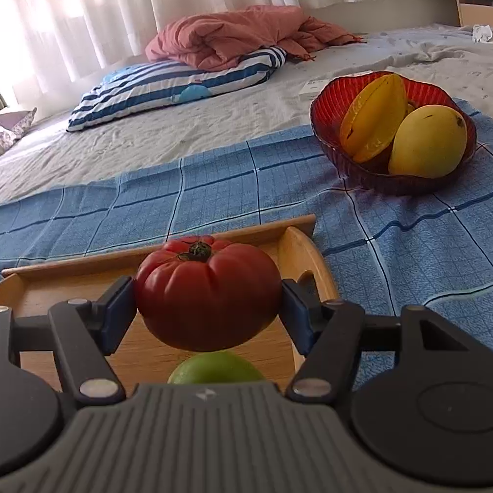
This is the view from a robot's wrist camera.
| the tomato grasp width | 52mm |
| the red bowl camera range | 464mm |
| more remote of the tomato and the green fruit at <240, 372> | the green fruit |
